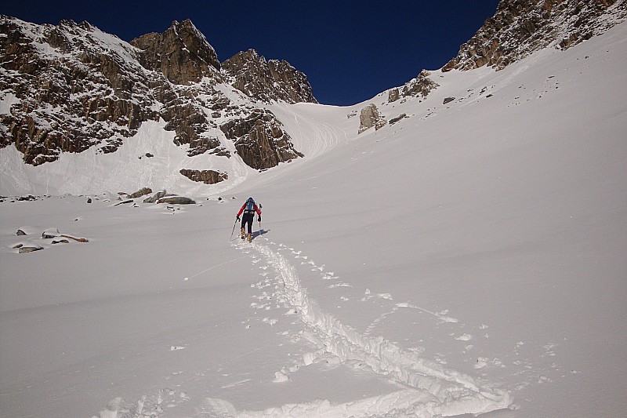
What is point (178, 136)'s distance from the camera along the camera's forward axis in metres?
63.8

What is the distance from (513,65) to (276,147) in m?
41.0

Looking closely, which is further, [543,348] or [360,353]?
[360,353]

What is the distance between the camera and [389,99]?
237 feet

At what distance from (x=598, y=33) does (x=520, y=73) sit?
9.83 meters

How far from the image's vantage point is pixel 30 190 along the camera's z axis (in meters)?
46.2

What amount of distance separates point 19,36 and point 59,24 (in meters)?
9.94

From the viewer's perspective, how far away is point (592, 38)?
127ft

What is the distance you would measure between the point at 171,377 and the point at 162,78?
87806 millimetres

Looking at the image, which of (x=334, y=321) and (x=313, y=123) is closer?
(x=334, y=321)

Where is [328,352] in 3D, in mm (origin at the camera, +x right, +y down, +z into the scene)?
(186, 1743, 3900)

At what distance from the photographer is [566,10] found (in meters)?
52.2

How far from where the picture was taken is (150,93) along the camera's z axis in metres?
72.2

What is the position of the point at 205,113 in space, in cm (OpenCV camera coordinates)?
(-2360, -2094, 7031)

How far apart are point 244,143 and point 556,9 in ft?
193

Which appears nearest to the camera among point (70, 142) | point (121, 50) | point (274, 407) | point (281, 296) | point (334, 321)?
point (274, 407)

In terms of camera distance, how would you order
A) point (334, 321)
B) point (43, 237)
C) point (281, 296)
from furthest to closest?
point (43, 237) → point (281, 296) → point (334, 321)

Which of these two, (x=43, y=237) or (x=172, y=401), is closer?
(x=172, y=401)

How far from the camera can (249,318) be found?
497 centimetres

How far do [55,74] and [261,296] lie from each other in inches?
3078

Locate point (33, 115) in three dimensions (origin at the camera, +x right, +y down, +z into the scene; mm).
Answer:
(-48301, -16078, 55344)

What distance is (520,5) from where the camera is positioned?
61.2m

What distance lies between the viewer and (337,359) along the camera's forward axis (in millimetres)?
3695
